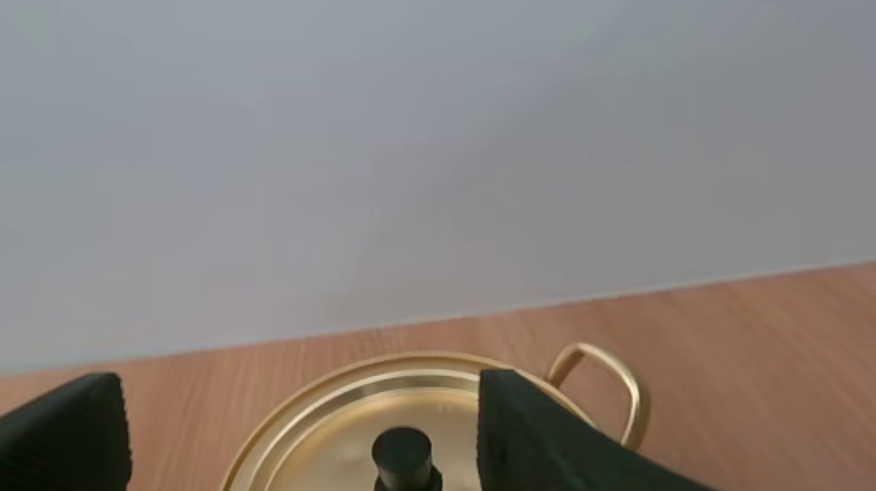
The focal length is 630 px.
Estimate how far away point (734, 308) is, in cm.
40.7
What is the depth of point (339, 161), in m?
0.39
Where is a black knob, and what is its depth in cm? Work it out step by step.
Pixel: (407, 490)
Edge pixels: (378, 473), (435, 468)
Span in the image = sqrt((435 - 378)^2 + (473 - 468)^2) = 57 px
True span ≈ 2.2 cm
Distance = focal length * true span / span in the image = 630 * 2.2 / 57 = 24.3 cm
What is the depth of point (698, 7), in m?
0.35
